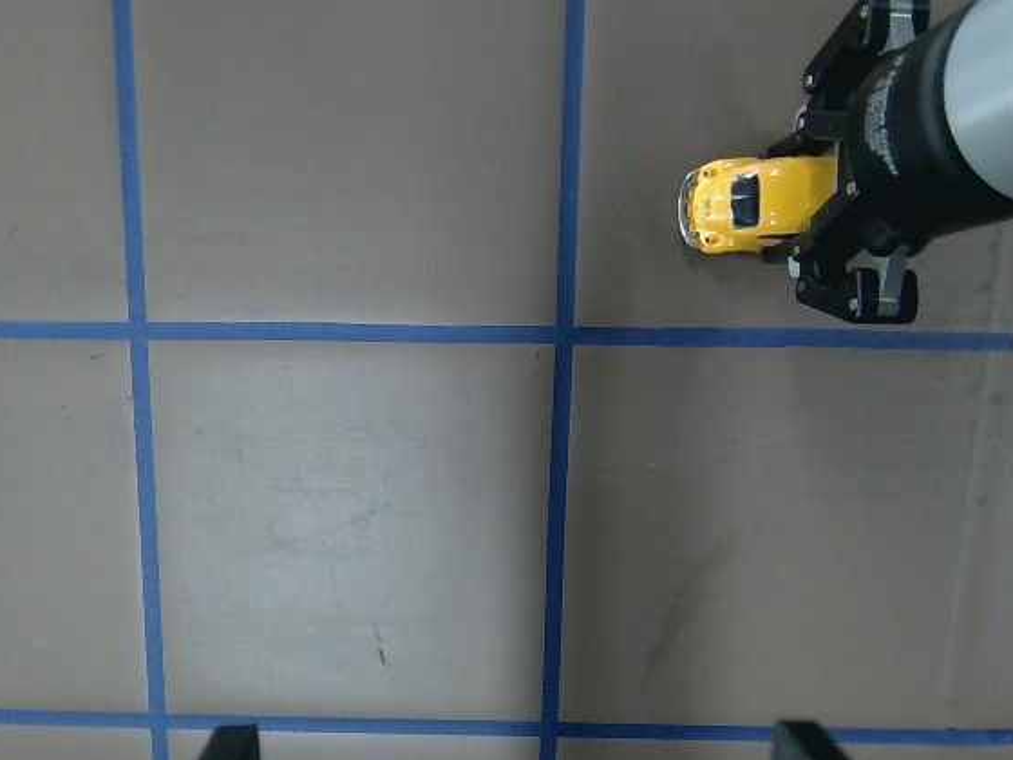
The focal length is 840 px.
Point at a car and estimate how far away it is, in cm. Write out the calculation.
Location: (744, 203)
Endpoints: (756, 157), (760, 251)
Apparent size = sqrt((760 - 756)**2 + (251 - 157)**2) = 94 px
True size ~ 4.8 cm
Depth = focal length * true size / apparent size = 840 * 4.8 / 94 = 42.9 cm
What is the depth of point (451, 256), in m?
0.462
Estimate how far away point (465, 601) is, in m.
0.498
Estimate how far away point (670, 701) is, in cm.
50.6
